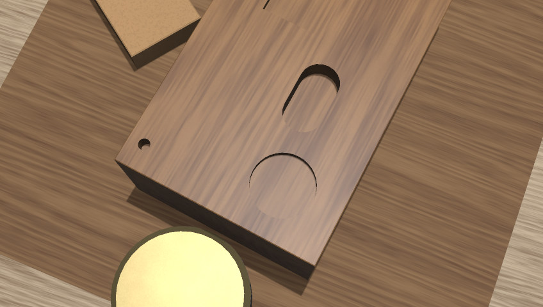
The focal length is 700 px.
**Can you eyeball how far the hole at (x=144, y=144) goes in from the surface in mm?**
11 mm

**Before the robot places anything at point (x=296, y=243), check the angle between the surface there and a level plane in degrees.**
0 deg

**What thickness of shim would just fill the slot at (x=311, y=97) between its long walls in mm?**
24 mm

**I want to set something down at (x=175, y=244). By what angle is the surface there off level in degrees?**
0 deg

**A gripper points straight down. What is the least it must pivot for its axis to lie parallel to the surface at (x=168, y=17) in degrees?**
90 deg

